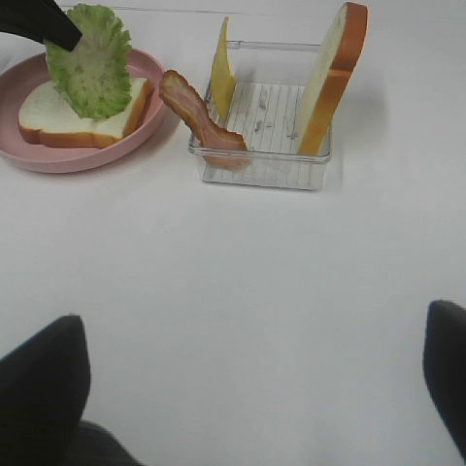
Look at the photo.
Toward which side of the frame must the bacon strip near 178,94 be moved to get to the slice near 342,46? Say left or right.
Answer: Right
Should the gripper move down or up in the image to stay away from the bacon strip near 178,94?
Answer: Down
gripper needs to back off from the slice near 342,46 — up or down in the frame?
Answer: Down
